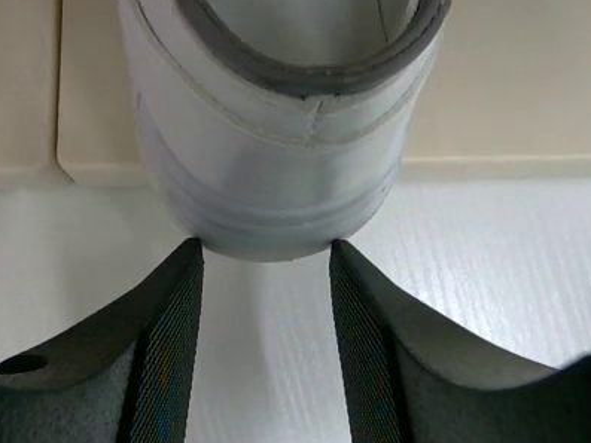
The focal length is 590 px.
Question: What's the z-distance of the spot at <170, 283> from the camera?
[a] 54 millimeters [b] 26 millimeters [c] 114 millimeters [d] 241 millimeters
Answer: [c]

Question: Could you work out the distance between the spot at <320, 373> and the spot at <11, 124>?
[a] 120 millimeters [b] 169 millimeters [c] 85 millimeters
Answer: [a]

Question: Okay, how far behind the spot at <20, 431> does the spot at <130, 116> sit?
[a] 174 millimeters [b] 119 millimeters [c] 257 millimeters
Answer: [b]

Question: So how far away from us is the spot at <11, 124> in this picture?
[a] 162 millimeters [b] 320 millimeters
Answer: [a]

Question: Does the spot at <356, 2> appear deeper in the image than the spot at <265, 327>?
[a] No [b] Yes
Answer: [a]

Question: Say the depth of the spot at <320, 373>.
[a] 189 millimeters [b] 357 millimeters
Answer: [a]

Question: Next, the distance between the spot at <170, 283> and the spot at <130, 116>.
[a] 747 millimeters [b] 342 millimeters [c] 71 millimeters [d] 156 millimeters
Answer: [c]

